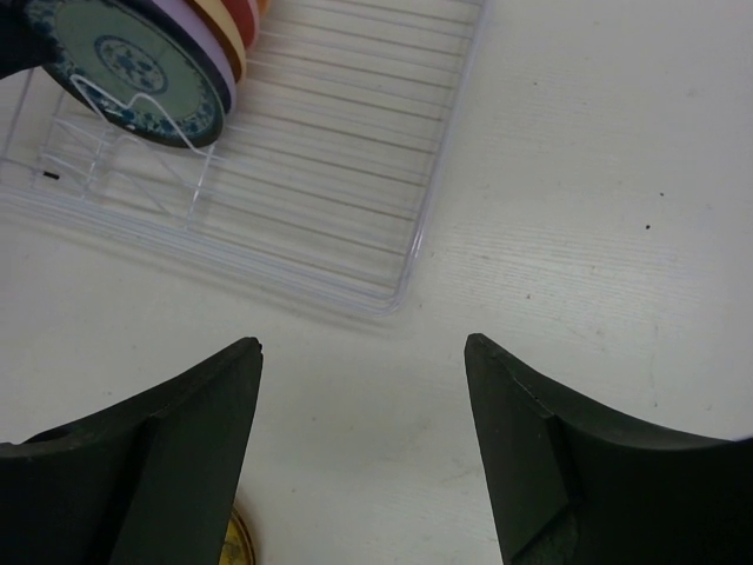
(1) Estimate the camera's range to the dark blue-green patterned plate at 124,46.
Solution: 12.1 in
(2) For alignment with the dark blue-green patterned plate at 124,46, what lateral step should the arm take?
Solution: 6.4 in to the left
